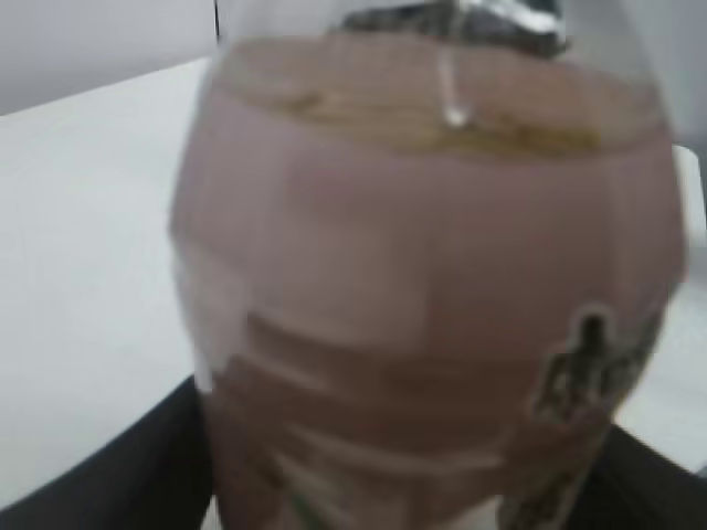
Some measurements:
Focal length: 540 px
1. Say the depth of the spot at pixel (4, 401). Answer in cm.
19.7 centimetres.
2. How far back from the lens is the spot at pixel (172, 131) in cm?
40.6 centimetres.
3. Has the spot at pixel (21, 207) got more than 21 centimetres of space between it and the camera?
Yes.
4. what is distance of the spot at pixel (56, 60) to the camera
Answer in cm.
44.0 centimetres.
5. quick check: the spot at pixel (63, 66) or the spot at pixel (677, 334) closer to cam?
The spot at pixel (677, 334).
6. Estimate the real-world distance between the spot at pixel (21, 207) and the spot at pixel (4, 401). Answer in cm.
13.9 centimetres.
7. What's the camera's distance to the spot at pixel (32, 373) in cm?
21.0 centimetres.
